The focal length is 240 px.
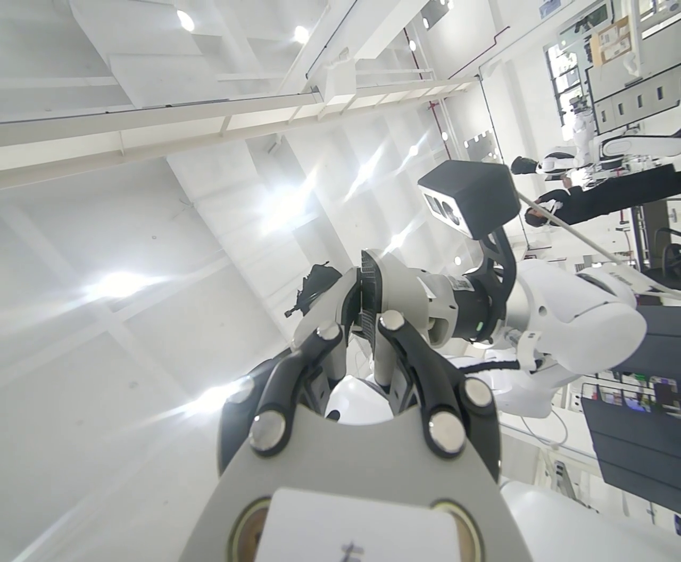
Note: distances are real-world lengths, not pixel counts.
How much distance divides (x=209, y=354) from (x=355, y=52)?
3.703m

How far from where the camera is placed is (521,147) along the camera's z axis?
556.8 centimetres

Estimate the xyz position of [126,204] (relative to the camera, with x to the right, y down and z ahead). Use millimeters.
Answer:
(-2302, -573, 2333)

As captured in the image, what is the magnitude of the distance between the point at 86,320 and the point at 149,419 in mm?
1030

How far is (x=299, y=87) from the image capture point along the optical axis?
3040mm

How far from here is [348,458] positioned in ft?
0.190

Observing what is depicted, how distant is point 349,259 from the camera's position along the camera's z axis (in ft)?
12.630

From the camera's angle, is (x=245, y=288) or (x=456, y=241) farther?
(x=456, y=241)

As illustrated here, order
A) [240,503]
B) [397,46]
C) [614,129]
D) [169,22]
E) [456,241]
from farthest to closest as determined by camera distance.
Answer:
[456,241] → [397,46] → [614,129] → [169,22] → [240,503]

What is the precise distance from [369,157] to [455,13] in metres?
3.833

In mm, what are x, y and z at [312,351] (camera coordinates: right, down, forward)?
(-18, 32, 86)

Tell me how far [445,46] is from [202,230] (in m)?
6.473

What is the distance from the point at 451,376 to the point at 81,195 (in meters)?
3.335

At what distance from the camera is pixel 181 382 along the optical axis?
93.43 inches

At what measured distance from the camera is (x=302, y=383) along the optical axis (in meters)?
0.077

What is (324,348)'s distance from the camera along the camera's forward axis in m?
0.089

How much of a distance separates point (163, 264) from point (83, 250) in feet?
1.787

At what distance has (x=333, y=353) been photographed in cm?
9.2

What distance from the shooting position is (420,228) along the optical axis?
5.412 metres

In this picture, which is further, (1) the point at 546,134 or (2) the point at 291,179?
(1) the point at 546,134

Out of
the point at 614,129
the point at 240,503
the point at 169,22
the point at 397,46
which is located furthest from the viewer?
the point at 397,46

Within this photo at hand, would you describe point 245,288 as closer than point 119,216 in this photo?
No

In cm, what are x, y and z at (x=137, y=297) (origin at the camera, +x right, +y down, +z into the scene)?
(-212.0, 32.6, 225.0)
